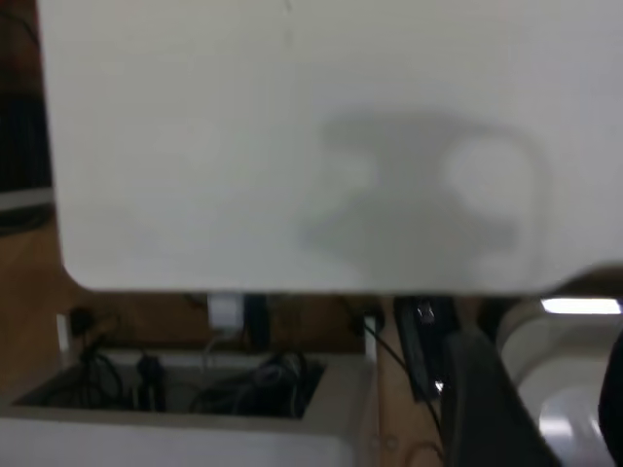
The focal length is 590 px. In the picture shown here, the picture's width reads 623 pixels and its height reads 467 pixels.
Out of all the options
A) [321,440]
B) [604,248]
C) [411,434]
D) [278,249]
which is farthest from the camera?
[411,434]

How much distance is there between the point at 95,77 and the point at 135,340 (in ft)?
2.926

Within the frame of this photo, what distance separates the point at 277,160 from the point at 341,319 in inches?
29.96

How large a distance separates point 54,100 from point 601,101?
43.6 centimetres

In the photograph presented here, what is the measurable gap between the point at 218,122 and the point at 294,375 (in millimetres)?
742

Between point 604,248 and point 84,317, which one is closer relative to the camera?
point 604,248

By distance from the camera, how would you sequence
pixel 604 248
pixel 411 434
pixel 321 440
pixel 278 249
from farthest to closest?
pixel 411 434, pixel 321 440, pixel 278 249, pixel 604 248

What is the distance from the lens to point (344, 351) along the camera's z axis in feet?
3.968

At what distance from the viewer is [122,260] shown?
1.719 feet

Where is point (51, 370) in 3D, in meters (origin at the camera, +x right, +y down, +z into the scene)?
(-0.526, 0.257, 1.188)

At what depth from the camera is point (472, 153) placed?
0.446 metres

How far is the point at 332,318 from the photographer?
3.956ft

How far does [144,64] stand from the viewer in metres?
0.494

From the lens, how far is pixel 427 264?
0.466m

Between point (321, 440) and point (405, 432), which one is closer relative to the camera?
point (321, 440)

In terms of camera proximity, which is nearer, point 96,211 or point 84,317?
point 96,211

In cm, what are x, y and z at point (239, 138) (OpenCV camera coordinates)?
(-6.3, -8.3, 48.5)

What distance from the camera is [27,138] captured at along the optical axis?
1.202m

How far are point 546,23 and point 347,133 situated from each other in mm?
160

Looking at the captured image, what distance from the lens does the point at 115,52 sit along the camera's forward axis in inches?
19.61

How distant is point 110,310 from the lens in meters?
1.302

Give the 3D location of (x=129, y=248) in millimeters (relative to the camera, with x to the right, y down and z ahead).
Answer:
(-163, 7, 521)

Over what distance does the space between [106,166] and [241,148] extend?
0.405ft
